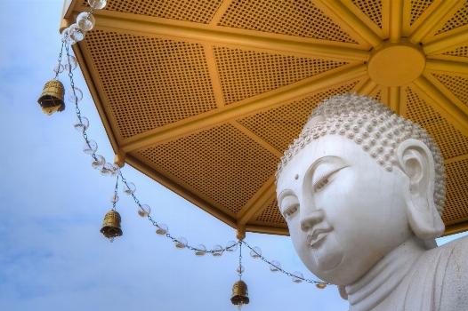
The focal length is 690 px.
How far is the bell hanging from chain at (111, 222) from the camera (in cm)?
723.0
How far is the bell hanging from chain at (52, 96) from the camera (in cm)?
582.0
